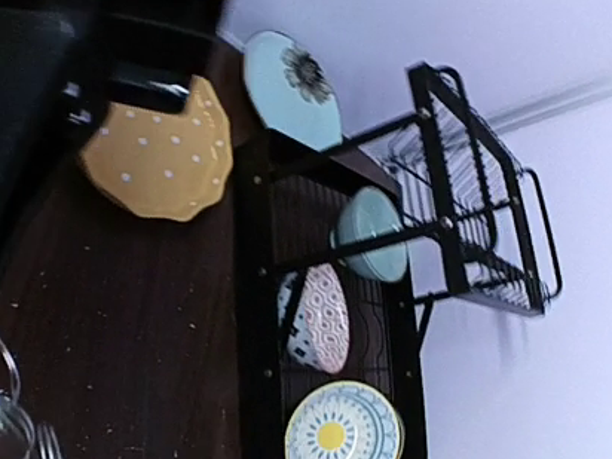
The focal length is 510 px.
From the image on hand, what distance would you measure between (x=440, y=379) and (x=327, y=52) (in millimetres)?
517

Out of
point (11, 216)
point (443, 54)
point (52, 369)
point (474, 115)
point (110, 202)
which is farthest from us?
point (443, 54)

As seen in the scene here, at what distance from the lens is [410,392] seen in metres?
0.634

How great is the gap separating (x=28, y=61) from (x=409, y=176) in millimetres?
860

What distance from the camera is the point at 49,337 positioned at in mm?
347

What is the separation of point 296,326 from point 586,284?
0.447 metres

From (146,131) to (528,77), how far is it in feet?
1.958

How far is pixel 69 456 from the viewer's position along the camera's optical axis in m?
0.328

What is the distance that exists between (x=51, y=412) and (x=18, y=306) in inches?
3.29

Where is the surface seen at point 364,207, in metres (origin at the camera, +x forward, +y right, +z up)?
(0.593, 0.069, 0.026)

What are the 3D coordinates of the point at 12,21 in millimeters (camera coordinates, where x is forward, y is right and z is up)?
(81, -57, 41)

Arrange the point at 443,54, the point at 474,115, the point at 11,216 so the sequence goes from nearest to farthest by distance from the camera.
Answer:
the point at 11,216, the point at 474,115, the point at 443,54

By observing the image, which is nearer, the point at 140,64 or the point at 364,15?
the point at 140,64

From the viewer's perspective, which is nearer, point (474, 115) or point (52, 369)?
point (52, 369)

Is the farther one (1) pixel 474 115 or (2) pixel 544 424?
(2) pixel 544 424

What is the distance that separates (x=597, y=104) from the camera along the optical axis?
0.720 m

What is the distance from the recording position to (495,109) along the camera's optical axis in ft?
2.654

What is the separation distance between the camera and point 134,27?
111mm

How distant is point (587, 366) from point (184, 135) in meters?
0.583

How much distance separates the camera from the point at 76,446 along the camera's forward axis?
33.5 centimetres

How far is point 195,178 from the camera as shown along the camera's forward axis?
49.7cm

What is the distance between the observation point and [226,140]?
53.0 cm

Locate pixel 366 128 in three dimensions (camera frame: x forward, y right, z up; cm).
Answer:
(87.4, 10.6, 17.8)
